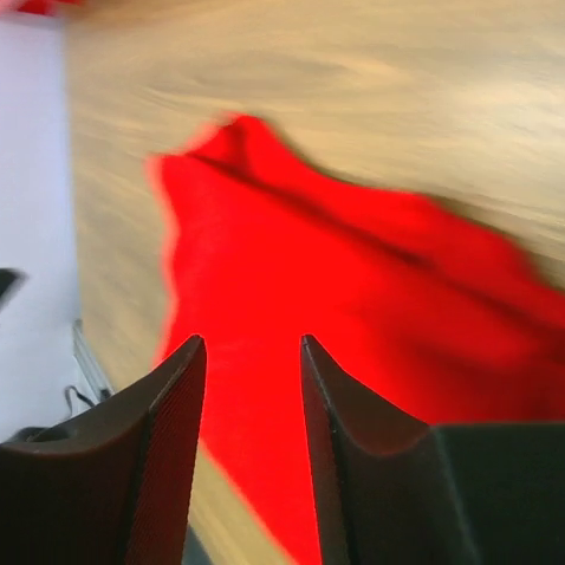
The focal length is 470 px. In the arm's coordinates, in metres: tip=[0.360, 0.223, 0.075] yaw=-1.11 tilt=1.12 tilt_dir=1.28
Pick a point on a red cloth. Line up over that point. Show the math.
Red cloth: pixel (427, 305)
Going straight down, the gripper lands at: (373, 317)
Offset right in the image ≈ 0.022 m
Offset up in the image ≈ 0.009 m
Image right, in the arm's axes = (cos(yaw), sin(yaw)) = (cos(-1.11), sin(-1.11)) = (0.445, -0.896)
Image up, in the arm's axes = (-sin(yaw), cos(yaw)) = (0.896, 0.445)
Move = offset right × image right + offset up × image up = 0.022 × (0.445, -0.896) + 0.009 × (0.896, 0.445) = (0.018, -0.016) m
Target = tip + move = (0.360, 0.223) + (0.018, -0.016) = (0.378, 0.207) m
Distance to move = √(0.018² + (-0.016)²) = 0.024 m
Lined up to begin with (within 0.02 m)? 0.024 ≥ 0.02, so no
